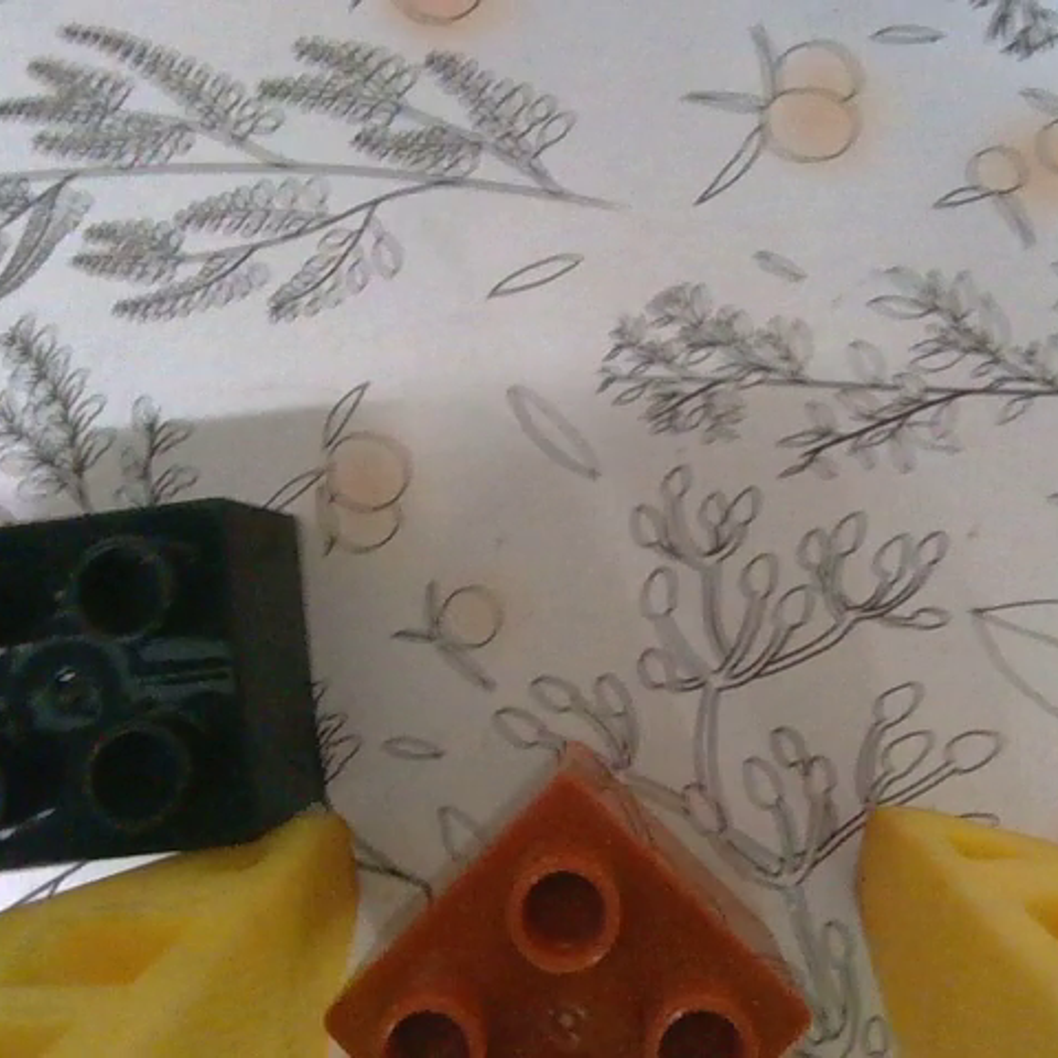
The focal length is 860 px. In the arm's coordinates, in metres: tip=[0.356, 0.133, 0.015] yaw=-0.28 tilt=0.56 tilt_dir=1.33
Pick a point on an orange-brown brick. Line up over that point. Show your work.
Orange-brown brick: at (567, 953)
Going straight down, the gripper lands at: (610, 856)
Gap right in the image ≈ -0.004 m
Gap up in the image ≈ -0.004 m
Image right, in the arm's axes = (cos(yaw), sin(yaw)) = (cos(-0.28), sin(-0.28)) = (0.961, -0.276)
Image up, in the arm's axes = (-sin(yaw), cos(yaw)) = (0.276, 0.961)
Move = gap right * image right + gap up * image up = -0.004 * (0.961, -0.276) + (-0.004) * (0.276, 0.961) = (-0.005, -0.003) m
New position = tip + move = (0.356, 0.133) + (-0.005, -0.003) = (0.351, 0.130) m
Length of the move = sqrt((-0.005)^2 + (-0.003)^2) = 0.006 m
Lined up already (within 0.02 m)? 0.006 < 0.02, so yes
